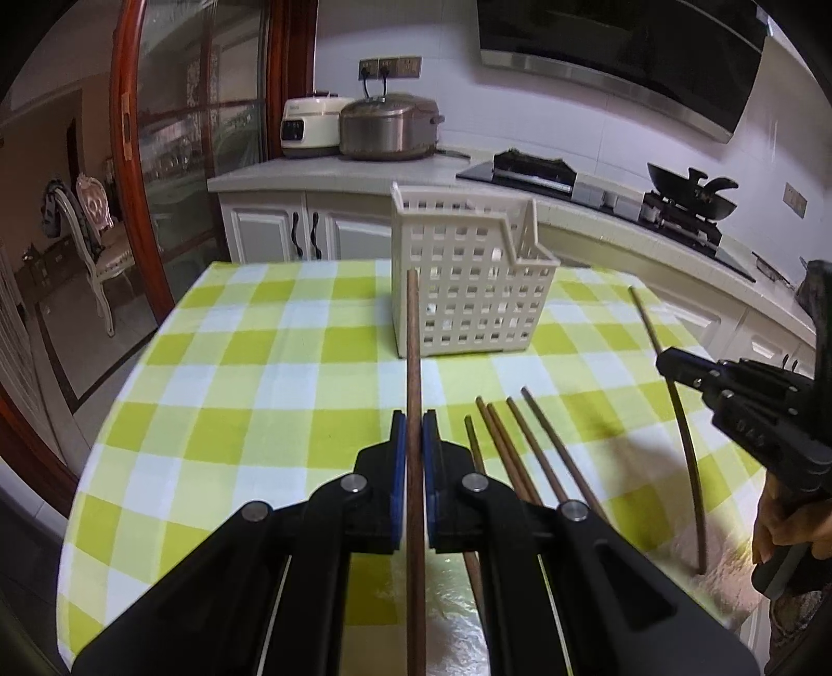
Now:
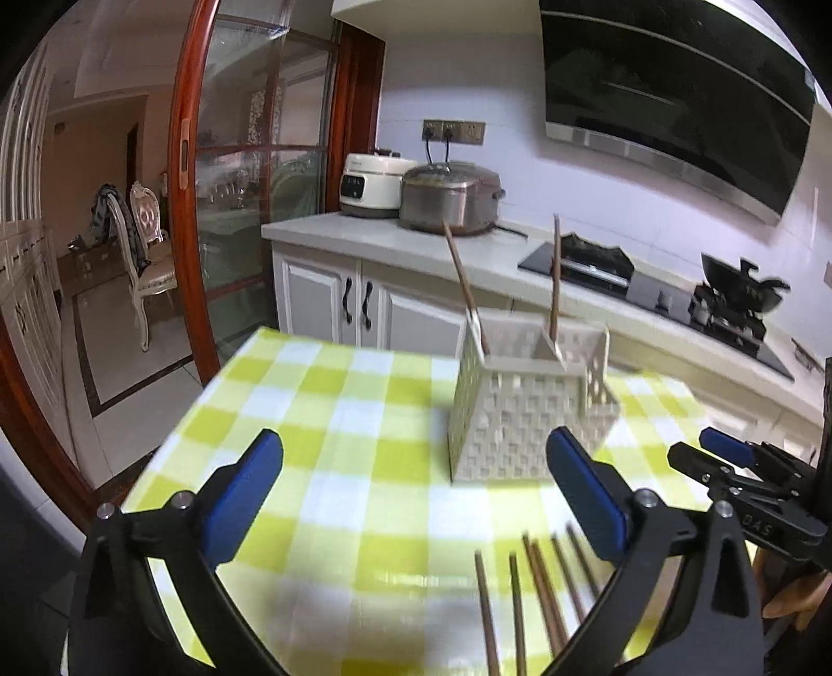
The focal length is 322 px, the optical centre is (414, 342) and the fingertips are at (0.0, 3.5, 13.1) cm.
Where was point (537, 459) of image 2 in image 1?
[479, 318]
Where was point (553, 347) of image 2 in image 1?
[476, 209]
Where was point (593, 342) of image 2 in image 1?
[519, 209]
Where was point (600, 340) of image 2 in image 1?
[527, 208]
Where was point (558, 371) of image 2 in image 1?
[477, 215]
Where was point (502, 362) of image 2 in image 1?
[420, 209]
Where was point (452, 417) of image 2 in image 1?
[393, 297]
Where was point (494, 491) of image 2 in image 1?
[443, 362]
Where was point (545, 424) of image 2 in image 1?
[477, 275]
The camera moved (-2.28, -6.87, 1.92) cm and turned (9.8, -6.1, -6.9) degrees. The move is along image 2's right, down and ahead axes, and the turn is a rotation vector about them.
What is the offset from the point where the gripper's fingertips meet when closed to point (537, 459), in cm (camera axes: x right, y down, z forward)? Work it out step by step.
Same point in image 1: (479, 318)
Lens distortion: too large to triangulate
Estimated depth ≈ 26.8 cm
Right of the camera ≈ 11.4 cm
Down from the camera ≈ 10.8 cm
Offset = (right, down, depth) - fingertips = (11.4, 10.8, 26.8) - (0.0, 3.5, 13.1) = (11.4, 7.3, 13.7) cm
Between the fingers? no
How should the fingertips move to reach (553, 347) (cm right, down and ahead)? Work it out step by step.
Same point in image 1: (476, 209)
Lens distortion: too large to triangulate
Estimated depth ≈ 26.4 cm
Right of the camera ≈ 12.1 cm
Down from the camera ≈ 0.4 cm
Offset = (right, down, depth) - fingertips = (12.1, 0.4, 26.4) - (0.0, 3.5, 13.1) = (12.1, -3.1, 13.3) cm
Between the fingers? no
